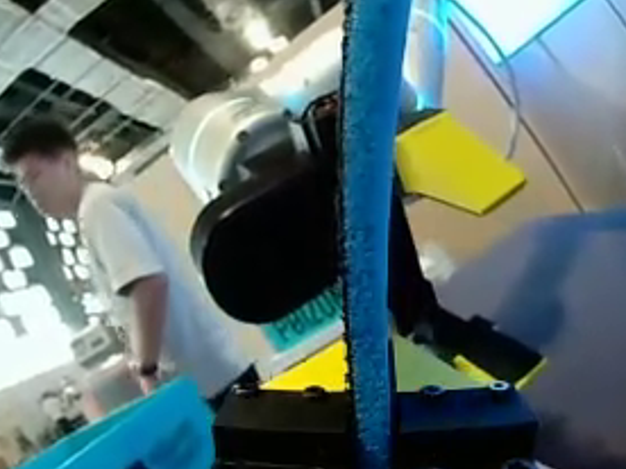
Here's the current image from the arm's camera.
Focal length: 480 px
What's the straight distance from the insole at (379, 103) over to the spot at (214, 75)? Approximately 7.06 meters.
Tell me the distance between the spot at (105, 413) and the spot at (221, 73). Approximately 4.82 meters.
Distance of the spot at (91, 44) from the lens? Approximately 5.03 meters.
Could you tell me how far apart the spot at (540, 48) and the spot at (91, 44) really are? Approximately 5.09 meters.
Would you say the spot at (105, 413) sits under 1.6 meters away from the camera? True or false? False.
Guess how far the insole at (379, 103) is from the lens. Approximately 0.06 meters.
